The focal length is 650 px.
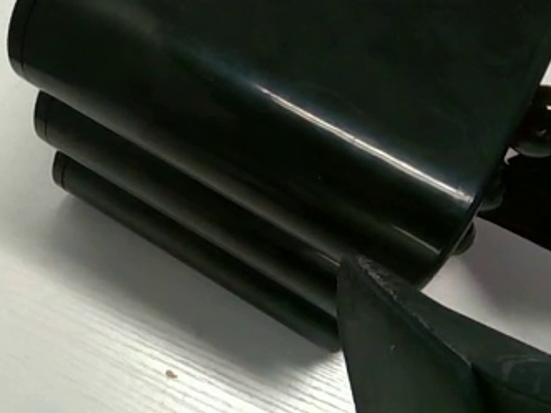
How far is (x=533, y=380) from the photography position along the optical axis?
81 mm

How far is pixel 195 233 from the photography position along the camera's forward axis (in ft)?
1.144

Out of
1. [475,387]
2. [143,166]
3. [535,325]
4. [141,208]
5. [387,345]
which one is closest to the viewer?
[475,387]

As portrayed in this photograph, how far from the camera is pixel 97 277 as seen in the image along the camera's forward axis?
15.16 inches

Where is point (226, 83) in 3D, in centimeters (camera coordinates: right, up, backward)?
(-1.8, 4.5, -24.1)

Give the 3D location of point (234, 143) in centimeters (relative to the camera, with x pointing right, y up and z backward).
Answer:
(-1.6, 2.4, -24.7)

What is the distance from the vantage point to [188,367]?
37.3 centimetres

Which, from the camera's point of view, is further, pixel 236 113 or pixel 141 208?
pixel 141 208

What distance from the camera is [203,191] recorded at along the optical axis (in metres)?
0.301

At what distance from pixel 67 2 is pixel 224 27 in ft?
0.204

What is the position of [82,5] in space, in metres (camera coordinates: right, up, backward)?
(-0.074, 0.078, -0.242)

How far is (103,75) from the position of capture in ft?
0.817

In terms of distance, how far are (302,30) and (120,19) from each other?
0.228ft

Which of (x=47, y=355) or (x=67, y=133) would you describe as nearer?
(x=67, y=133)

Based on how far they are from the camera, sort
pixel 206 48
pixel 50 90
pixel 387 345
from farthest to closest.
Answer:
1. pixel 50 90
2. pixel 206 48
3. pixel 387 345

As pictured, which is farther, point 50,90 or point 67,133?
point 67,133

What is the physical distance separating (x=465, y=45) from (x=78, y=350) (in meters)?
0.259

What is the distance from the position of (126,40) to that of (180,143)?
0.146ft

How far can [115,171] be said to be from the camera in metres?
0.316

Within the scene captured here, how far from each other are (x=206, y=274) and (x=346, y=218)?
151mm

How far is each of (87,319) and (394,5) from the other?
241 mm

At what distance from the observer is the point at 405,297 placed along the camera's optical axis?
0.383ft

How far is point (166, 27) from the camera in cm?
24.2
